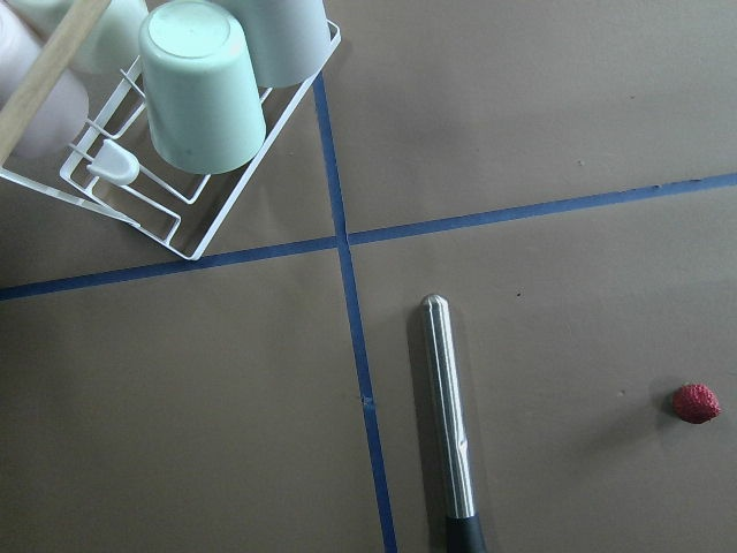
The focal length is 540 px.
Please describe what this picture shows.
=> The picture shows a brownish-grey surface marked with crossing blue lines, on which rest a white wire rack holding pastel cups, a metal rod with a dark end, and a small red berry-like object.
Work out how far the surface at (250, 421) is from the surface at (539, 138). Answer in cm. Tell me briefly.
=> About 33.1 cm.
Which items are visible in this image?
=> Visible are several pastel cups, a white wire rack, a wooden stick, a silver rod with a dark end, a small red bumpy object and blue lines.
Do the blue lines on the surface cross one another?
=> Yes, the blue lines cross one another.
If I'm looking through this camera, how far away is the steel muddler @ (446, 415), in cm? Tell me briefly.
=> About 41.5 cm.
